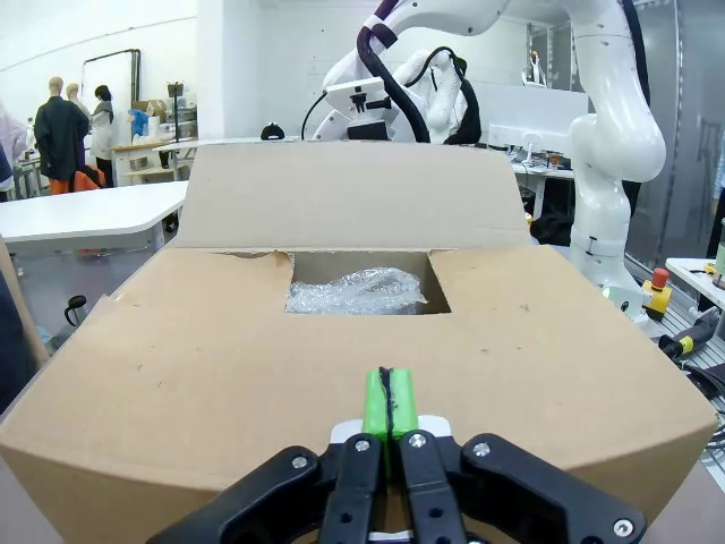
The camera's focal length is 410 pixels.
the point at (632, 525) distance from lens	6.2 cm
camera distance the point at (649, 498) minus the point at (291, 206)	-24.2 cm
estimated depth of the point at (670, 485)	15.2 cm
